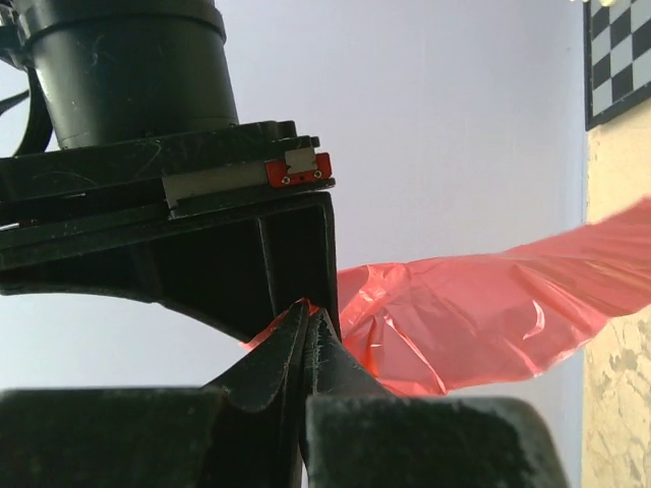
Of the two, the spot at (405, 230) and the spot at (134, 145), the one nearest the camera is the spot at (134, 145).
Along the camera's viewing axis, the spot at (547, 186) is twenty-four inches out.
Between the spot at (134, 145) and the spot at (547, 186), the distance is twenty-five inches.
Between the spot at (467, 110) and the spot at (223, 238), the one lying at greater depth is the spot at (467, 110).
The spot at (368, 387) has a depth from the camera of three inches.
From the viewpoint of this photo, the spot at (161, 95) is four inches away.
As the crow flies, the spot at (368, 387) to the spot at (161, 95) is four inches.
